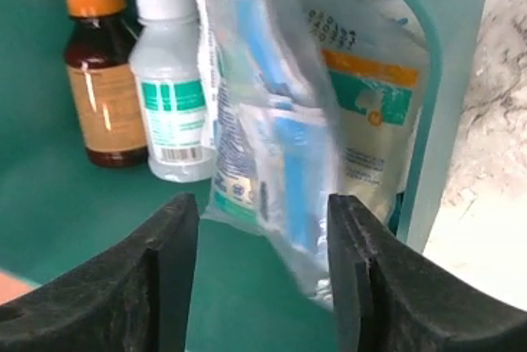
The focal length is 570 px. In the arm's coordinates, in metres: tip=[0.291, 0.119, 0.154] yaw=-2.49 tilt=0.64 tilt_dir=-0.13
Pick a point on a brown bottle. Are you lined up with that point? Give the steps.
Brown bottle: pixel (102, 40)
Going straight down, the gripper lands at: (316, 152)
Offset right in the picture ~ -0.146 m
Offset up in the picture ~ 0.001 m
Picture right, in the arm's axes = (cos(yaw), sin(yaw)) = (cos(-2.49), sin(-2.49)) = (-0.795, -0.606)
Picture up, in the arm's axes = (-sin(yaw), cos(yaw)) = (0.606, -0.795)
Move = offset right * picture right + offset up * picture up = -0.146 * (-0.795, -0.606) + 0.001 * (0.606, -0.795) = (0.117, 0.088) m
Goal = tip + move = (0.291, 0.119) + (0.117, 0.088) = (0.408, 0.207) m
Distance to move = sqrt(0.117**2 + 0.088**2) = 0.146 m
Lined up (within 0.02 m)? 0.146 >= 0.02, so no
